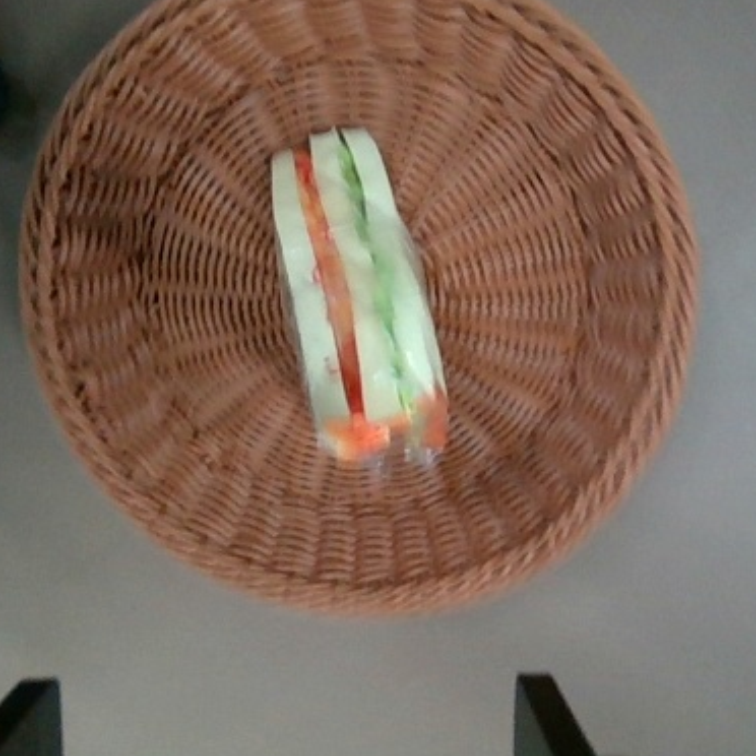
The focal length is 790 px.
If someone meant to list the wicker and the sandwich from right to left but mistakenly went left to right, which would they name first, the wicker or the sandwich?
the wicker
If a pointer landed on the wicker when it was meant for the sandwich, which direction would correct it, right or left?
right
